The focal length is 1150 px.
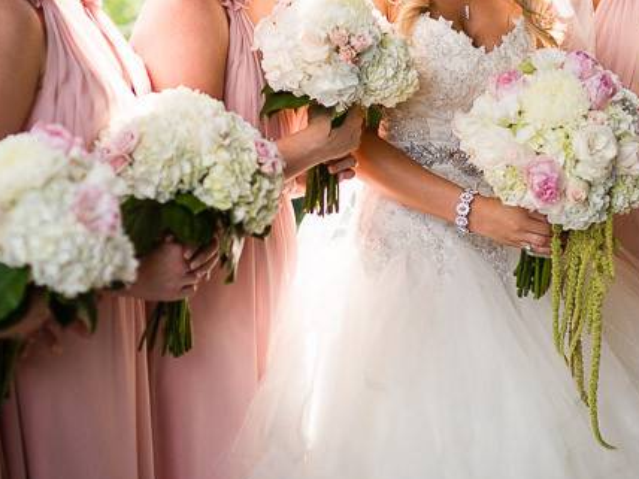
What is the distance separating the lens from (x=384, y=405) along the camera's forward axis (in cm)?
333

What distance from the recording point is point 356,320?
349 centimetres

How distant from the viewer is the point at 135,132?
2823 mm

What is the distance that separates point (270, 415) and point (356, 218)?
743 millimetres

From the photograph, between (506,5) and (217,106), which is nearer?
(217,106)

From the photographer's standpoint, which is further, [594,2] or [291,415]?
[594,2]

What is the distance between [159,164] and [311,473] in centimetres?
102

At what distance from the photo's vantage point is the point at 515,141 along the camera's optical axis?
3.22 m

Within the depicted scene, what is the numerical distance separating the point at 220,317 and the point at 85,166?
3.46ft

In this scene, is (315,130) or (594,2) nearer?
(315,130)

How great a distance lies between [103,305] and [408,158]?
1092 millimetres

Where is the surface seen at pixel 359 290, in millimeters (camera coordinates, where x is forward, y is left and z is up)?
(3563, -122, -155)

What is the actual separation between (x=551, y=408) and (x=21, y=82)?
1.72 meters

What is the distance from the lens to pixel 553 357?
347 centimetres

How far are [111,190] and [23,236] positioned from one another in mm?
219

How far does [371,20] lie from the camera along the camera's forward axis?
3282 mm

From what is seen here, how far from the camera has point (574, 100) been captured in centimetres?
318

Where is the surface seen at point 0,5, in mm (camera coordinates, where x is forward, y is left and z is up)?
(2914, 809, 595)

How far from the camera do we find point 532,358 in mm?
3437

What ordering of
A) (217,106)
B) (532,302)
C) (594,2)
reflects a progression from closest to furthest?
(217,106) → (532,302) → (594,2)

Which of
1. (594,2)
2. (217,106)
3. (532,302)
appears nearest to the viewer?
(217,106)

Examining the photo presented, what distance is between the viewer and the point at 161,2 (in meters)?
3.41

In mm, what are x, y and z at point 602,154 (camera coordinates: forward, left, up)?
(3143, -778, 234)
